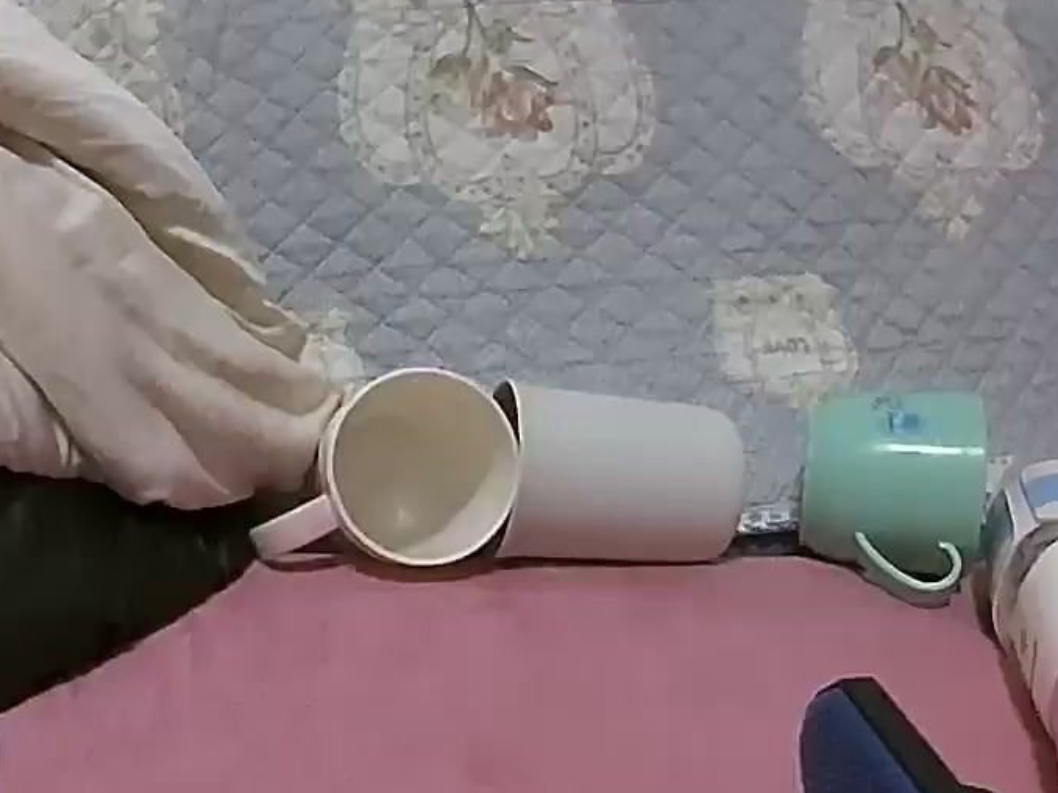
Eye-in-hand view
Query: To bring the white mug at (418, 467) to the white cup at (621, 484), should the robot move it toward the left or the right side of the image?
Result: right
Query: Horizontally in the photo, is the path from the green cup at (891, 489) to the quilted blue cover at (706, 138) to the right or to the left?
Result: left
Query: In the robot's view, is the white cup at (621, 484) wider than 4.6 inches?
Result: no
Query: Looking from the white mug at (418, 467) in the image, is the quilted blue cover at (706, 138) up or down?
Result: up
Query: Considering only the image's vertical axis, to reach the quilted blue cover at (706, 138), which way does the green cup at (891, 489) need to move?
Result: up
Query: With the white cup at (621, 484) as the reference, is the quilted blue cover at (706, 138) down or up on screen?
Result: up
